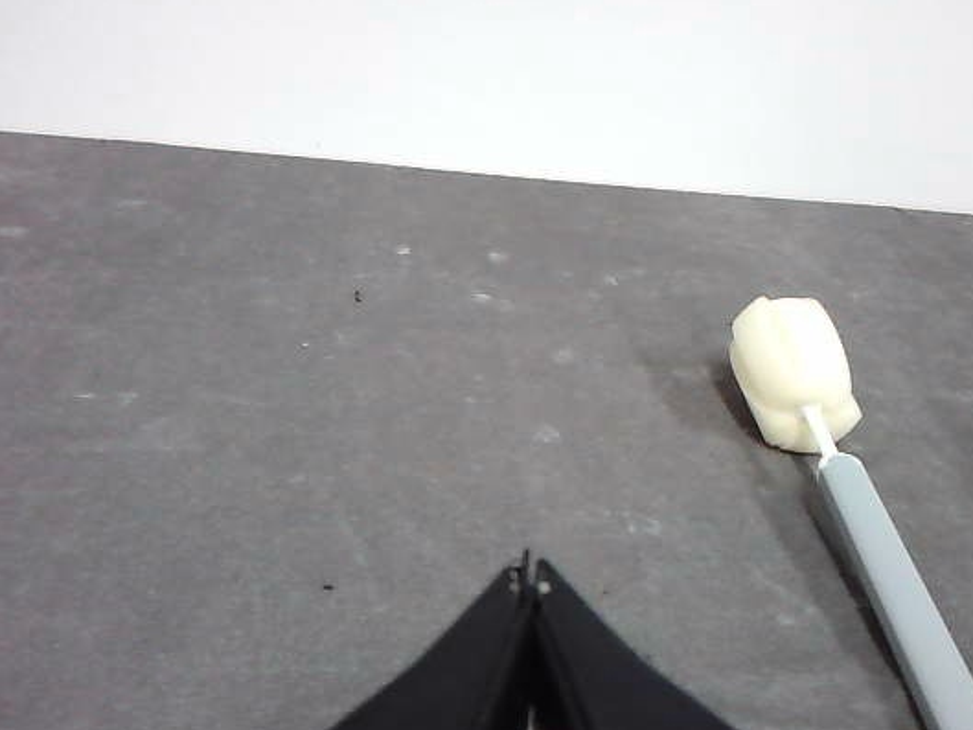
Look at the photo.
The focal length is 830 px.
Needed: the hand-frame displacement taking the fingertips to the brush handle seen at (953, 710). Answer in a sentence.
Answer: For the jaws to reach the brush handle, they need to travel 134 millimetres to the right, 108 millimetres down and 101 millimetres forward.
